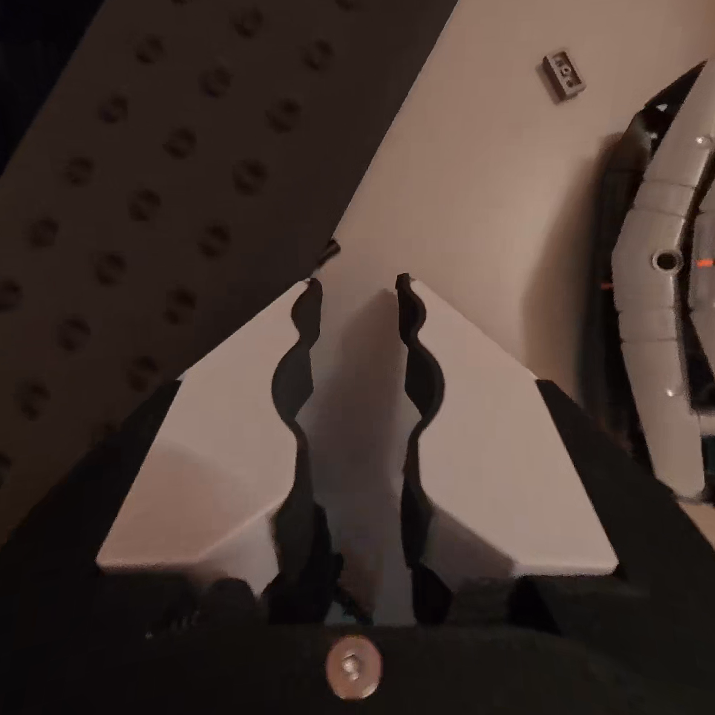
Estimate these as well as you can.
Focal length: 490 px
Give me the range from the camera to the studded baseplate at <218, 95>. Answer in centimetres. 14.4 cm
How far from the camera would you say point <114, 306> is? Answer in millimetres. 143 mm
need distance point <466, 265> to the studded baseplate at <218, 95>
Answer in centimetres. 9.4 cm
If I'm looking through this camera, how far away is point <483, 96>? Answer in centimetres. 16.2 cm
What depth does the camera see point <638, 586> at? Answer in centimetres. 6.2 cm
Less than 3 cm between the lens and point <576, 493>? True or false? false
